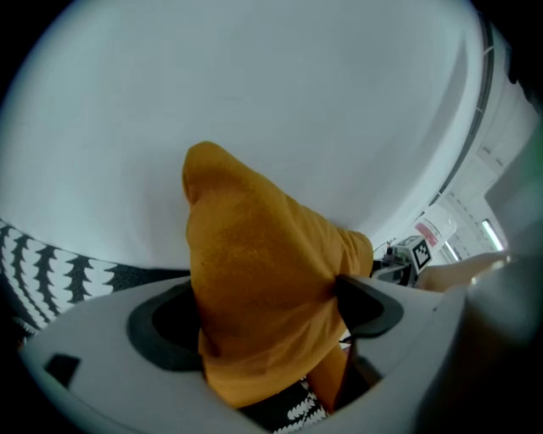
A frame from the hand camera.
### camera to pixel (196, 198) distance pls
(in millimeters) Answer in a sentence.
Seen from the camera, pixel (196, 198) lies at a depth of 95 mm.

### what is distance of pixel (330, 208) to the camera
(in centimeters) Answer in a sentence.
Pixel (330, 208) sits 17.9 cm from the camera.

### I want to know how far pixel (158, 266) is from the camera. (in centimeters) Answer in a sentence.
Pixel (158, 266) appears at a camera distance of 13.2 cm.

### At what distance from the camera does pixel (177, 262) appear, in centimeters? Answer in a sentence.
Pixel (177, 262) sits 14.1 cm from the camera.

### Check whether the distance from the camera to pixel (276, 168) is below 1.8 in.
No

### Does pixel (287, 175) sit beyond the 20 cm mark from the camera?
No

